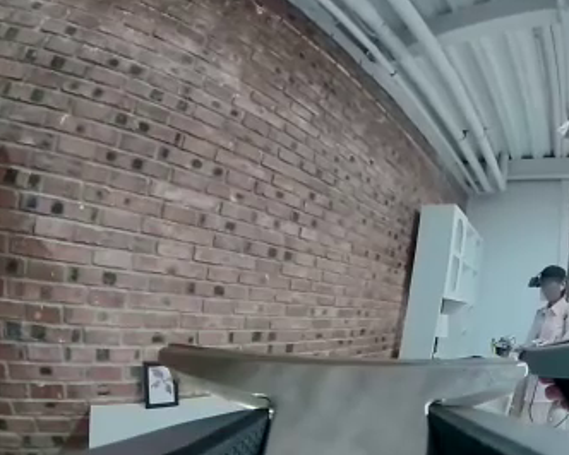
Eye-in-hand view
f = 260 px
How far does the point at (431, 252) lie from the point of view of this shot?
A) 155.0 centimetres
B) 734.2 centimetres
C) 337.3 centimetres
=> A) 155.0 centimetres
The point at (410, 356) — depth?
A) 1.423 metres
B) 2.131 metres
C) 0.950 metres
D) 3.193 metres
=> A) 1.423 metres
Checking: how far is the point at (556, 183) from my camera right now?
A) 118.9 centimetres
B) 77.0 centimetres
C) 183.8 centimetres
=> C) 183.8 centimetres
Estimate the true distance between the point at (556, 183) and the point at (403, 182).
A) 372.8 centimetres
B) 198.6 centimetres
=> B) 198.6 centimetres
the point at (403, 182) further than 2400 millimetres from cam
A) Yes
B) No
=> B) No
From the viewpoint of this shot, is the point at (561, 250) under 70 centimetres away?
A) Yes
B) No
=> B) No
